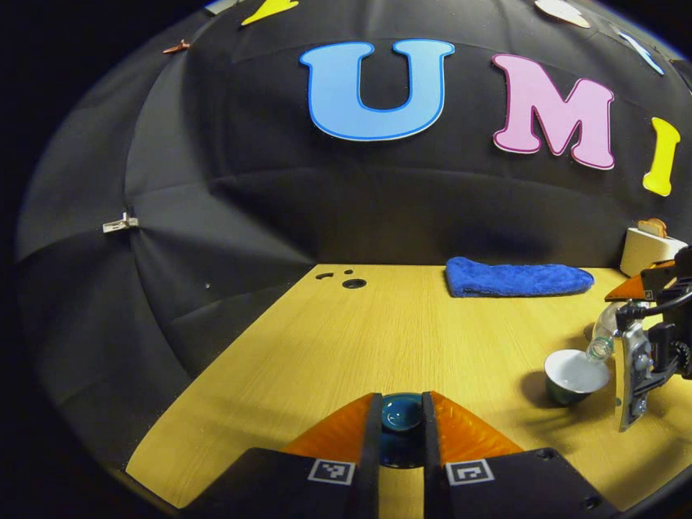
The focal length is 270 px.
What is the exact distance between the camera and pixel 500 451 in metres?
0.059

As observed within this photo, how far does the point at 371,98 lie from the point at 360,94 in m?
0.027

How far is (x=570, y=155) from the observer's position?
399 millimetres

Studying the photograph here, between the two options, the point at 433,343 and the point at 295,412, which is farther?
the point at 433,343

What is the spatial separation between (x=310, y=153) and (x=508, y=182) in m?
0.446

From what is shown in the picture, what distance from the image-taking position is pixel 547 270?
0.508 meters

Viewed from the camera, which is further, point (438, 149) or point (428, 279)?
point (428, 279)

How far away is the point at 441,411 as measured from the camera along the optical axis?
101 millimetres

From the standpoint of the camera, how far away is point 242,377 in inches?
11.86

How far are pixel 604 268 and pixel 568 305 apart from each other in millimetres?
361

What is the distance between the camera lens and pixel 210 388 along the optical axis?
27.5 centimetres

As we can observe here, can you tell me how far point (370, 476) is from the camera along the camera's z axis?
0.059 m

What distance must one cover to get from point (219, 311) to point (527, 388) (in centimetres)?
70.1

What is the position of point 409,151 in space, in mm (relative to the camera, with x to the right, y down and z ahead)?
(121, -261, 504)

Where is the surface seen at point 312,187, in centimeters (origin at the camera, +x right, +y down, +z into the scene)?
(-8.2, -18.8, 58.9)

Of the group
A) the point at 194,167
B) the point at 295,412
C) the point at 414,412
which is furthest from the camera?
the point at 194,167

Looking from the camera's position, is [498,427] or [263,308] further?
[263,308]

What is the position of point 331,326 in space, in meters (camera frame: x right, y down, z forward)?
(-0.027, 0.124, 0.427)

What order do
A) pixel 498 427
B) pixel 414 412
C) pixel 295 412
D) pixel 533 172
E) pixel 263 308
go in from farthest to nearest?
1. pixel 263 308
2. pixel 533 172
3. pixel 295 412
4. pixel 498 427
5. pixel 414 412

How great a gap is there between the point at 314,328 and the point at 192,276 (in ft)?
1.313

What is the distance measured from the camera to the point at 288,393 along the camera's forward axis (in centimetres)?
27.0

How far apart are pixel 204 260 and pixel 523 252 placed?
2.673 ft

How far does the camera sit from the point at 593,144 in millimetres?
355
